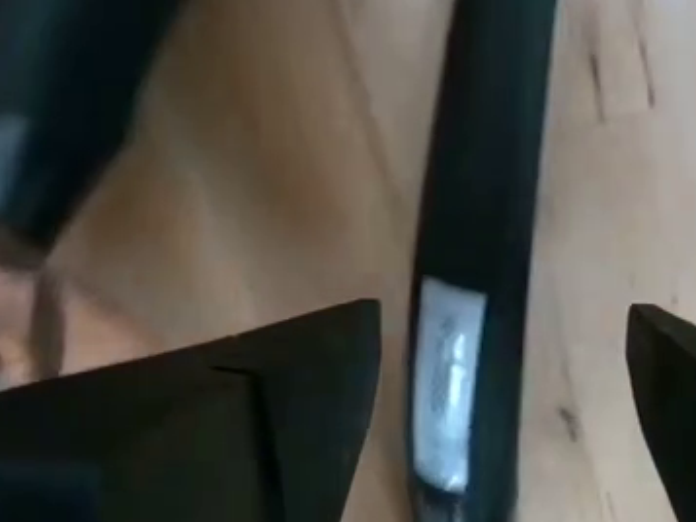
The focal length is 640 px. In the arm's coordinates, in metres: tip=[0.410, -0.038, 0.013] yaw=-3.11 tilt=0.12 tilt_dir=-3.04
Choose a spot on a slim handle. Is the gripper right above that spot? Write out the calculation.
Slim handle: at (484, 160)
Spot straight below the gripper: (506, 328)
Gap right in the picture ~ -0.003 m
Gap up in the picture ~ 0.029 m
Picture right, in the arm's axes = (cos(yaw), sin(yaw)) = (cos(-3.11), sin(-3.11)) = (-1.000, -0.032)
Picture up, in the arm's axes = (-sin(yaw), cos(yaw)) = (0.032, -1.000)
Move = gap right * picture right + gap up * picture up = -0.003 * (-1.000, -0.032) + 0.029 * (0.032, -1.000) = (0.004, -0.029) m
Target = tip + move = (0.410, -0.038) + (0.004, -0.029) = (0.414, -0.067) m
Length of the move = sqrt(0.004**2 + (-0.029)**2) = 0.029 m
Lined up (within 0.02 m)? 0.029 >= 0.02, so no
